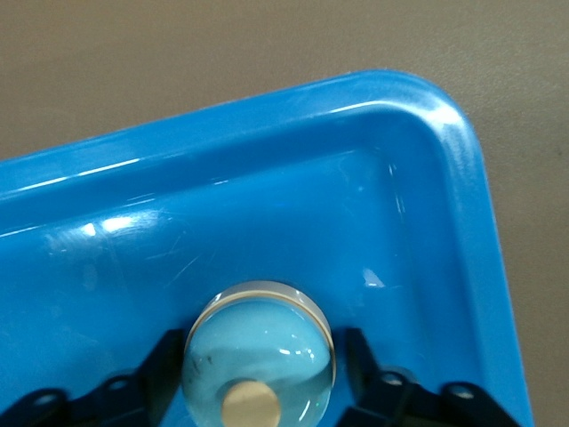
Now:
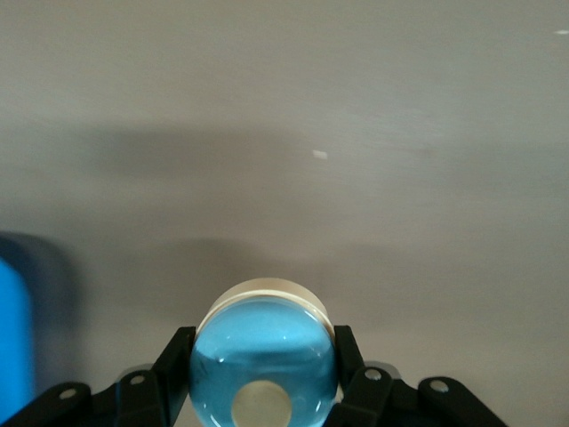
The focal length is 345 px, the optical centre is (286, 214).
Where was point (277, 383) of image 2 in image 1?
moved
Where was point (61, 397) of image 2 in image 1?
on the gripper
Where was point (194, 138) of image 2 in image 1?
out of view
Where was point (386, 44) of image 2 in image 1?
out of view
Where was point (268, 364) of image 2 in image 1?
moved
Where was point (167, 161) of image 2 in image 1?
out of view
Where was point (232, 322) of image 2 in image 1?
moved
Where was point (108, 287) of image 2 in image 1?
[524, 135]
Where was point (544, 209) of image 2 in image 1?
out of view
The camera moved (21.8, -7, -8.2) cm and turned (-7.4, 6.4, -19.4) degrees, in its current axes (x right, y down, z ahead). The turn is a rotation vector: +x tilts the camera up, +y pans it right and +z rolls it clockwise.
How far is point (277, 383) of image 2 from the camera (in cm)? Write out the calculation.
Match in image 1: it moved, so can't triangulate
Estimated depth ≈ 12.4 cm
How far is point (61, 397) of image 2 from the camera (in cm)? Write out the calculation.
Match in image 1: it moves with the camera, so can't triangulate
Estimated depth ≈ 10.0 cm
